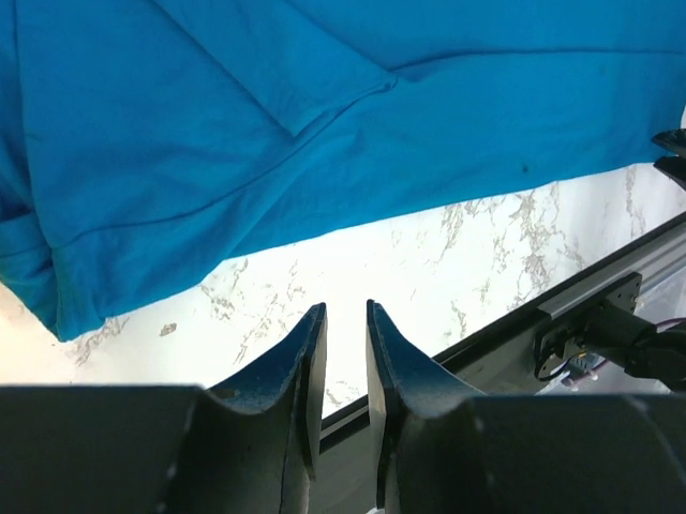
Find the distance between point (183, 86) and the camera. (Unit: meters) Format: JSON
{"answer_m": 0.210}
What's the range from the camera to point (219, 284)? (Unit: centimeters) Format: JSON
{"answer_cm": 26.1}
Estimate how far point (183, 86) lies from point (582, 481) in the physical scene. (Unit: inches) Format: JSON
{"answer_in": 9.1}
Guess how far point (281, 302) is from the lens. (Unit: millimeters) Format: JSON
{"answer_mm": 289}
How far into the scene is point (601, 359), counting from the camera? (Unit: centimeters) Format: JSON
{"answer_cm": 58.7}
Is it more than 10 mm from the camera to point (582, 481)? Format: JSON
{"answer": true}
